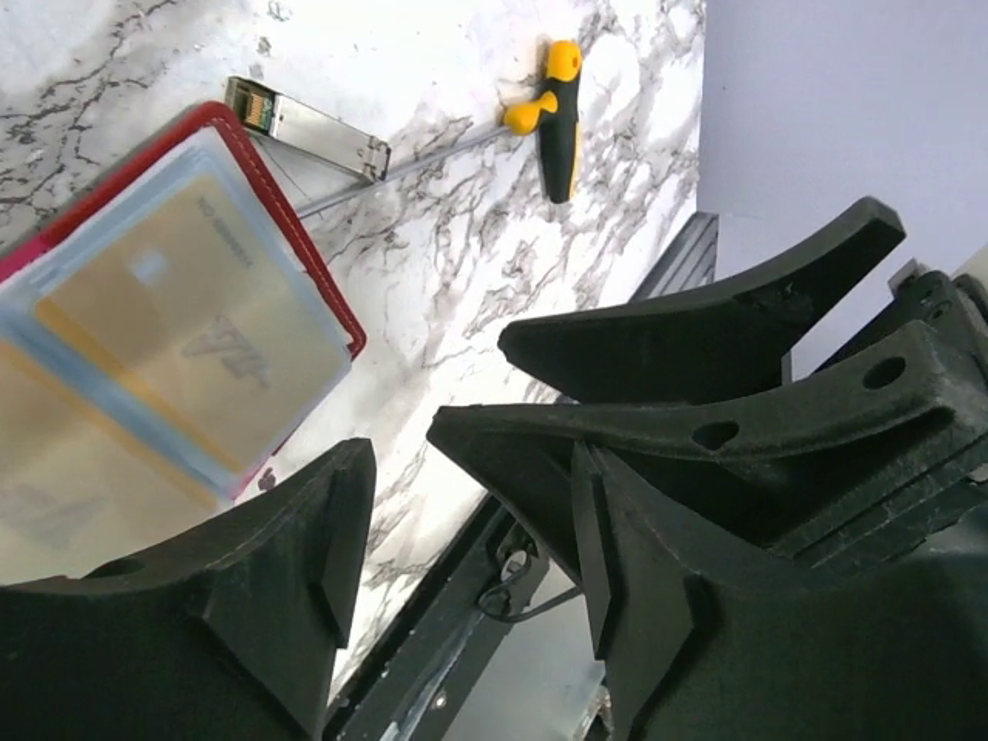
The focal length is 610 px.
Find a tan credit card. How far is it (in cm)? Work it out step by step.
Position in the image: (182, 309)
Opposite edges: (133, 393), (283, 274)
Size in the image = √((283 - 133)² + (393 - 274)²) = 191 px
Actual size ≈ 5.7 cm
Distance = focal length · actual size / size in the image = 610 · 5.7 / 191 = 18.2 cm
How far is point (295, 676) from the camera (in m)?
0.093
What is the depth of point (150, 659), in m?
0.056
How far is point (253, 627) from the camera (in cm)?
7.7
